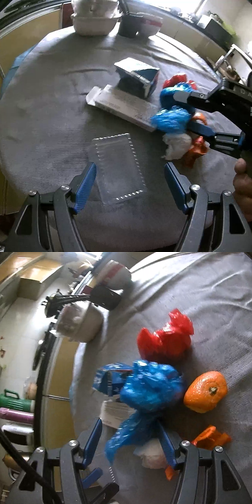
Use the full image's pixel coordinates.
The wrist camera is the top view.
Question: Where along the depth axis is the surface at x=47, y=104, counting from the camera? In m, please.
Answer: about 0.172m

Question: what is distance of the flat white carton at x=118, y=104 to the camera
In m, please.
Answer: about 0.182m

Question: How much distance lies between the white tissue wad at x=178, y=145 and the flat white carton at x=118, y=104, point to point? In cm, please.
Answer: about 10.8cm

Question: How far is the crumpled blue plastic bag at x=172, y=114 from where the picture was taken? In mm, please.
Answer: about 146mm

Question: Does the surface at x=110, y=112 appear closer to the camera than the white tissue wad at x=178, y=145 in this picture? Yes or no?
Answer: no

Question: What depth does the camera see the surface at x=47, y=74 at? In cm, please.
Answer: about 20.1cm

